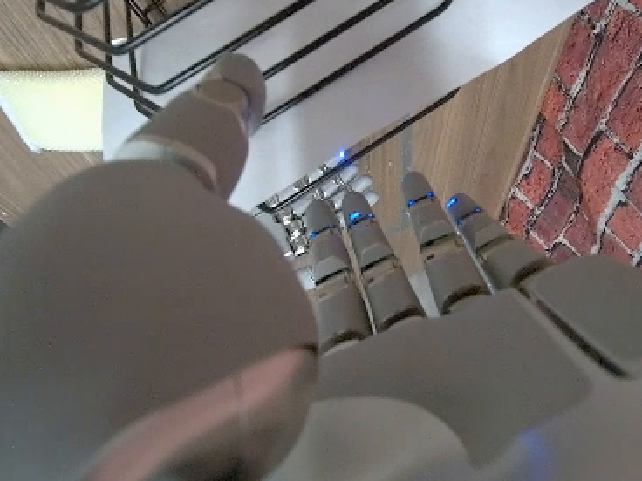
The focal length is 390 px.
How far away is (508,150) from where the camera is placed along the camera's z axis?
0.658 metres

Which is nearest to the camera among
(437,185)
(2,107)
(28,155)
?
(2,107)

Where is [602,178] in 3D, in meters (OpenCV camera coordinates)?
(0.419, -0.085, 0.519)

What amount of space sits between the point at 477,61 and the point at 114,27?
309mm

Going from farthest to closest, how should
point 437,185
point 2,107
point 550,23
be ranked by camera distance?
point 437,185
point 2,107
point 550,23

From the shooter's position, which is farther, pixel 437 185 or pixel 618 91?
pixel 437 185

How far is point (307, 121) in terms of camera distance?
0.194 meters

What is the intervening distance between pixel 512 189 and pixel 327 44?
685 mm

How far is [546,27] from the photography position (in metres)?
0.164

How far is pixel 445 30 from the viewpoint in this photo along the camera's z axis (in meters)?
0.181

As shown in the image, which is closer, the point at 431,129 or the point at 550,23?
the point at 550,23

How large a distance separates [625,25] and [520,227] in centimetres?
42.8

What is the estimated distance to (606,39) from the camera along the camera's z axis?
1.467 ft

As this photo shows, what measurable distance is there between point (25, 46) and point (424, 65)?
1.072 ft

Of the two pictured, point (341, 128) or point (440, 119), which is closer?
point (341, 128)

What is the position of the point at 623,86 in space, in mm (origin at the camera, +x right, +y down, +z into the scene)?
(389, -183, 441)

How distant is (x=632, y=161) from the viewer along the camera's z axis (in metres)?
0.459

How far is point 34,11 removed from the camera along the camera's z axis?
1.073ft

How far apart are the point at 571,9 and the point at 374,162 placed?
1.366ft

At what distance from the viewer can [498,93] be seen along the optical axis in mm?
542

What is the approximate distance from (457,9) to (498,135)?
0.498 meters

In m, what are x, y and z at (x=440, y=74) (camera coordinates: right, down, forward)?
(0.057, -0.073, 0.176)

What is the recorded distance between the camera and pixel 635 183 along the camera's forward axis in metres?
0.465
